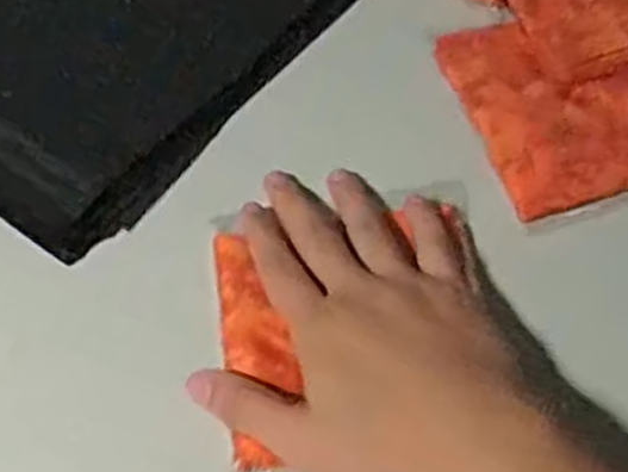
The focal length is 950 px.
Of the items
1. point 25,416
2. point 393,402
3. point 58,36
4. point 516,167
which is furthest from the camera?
point 58,36

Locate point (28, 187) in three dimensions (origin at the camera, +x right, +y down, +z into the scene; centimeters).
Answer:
(-13.8, -2.3, 47.7)

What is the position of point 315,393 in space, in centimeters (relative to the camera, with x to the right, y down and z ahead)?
(0.1, 6.4, 38.5)

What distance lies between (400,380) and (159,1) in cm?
26.9

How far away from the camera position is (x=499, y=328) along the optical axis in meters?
0.401

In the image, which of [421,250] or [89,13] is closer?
[421,250]

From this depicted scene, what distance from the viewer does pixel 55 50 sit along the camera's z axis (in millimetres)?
513

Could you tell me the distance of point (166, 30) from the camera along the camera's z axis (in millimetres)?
515

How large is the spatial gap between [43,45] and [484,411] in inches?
12.15

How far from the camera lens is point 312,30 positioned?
1.766 feet

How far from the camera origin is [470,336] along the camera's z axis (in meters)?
0.377

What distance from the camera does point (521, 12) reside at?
533 mm

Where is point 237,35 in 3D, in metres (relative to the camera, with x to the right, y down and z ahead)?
(-0.040, -0.107, 0.515)

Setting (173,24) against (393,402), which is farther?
(173,24)

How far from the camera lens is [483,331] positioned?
0.388 metres

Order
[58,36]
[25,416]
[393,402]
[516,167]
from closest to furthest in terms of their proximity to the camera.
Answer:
[393,402] < [25,416] < [516,167] < [58,36]

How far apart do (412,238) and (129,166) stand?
0.474 ft

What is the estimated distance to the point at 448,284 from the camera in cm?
41.8

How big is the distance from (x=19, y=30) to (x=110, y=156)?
98mm

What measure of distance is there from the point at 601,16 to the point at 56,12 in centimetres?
29.6

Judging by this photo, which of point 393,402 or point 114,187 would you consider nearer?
point 393,402

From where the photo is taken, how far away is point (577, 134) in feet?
1.583

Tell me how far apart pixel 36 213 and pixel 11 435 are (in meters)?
0.112
